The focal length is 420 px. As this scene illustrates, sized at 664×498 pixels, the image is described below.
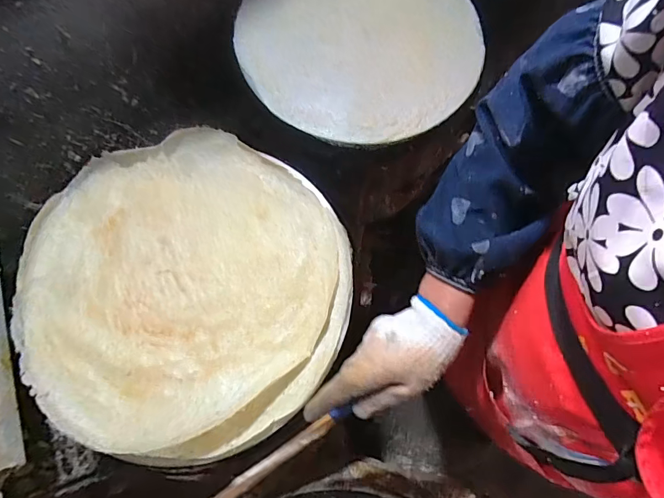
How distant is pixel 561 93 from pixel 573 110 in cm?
1.6

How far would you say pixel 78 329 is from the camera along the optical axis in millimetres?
521

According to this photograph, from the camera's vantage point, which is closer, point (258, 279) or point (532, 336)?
point (532, 336)

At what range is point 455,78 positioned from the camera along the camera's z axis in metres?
0.640

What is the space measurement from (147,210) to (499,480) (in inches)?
47.28

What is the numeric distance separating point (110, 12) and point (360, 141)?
0.477 metres

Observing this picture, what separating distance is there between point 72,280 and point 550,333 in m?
0.544

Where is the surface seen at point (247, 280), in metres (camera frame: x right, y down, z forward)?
(-0.101, 0.036, 0.527)

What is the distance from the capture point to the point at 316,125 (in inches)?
24.11

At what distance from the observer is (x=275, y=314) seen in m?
0.521

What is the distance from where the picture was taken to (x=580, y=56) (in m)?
0.279

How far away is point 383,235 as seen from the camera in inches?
55.97

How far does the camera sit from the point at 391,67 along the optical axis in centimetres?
63.9

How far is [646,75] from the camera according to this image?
0.750 ft

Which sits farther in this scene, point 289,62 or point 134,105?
point 134,105

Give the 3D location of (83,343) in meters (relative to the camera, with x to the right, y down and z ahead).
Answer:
(-0.284, 0.106, 0.516)

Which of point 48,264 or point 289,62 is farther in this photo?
point 289,62

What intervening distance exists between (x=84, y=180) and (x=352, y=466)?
602mm

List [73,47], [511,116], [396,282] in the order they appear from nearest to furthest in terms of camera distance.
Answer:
[511,116], [73,47], [396,282]

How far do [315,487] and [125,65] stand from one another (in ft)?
2.612

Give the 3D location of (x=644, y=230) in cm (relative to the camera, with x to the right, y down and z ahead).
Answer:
(18.0, -1.1, 23.1)

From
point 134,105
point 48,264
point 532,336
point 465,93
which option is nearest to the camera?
point 532,336

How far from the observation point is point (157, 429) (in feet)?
1.589
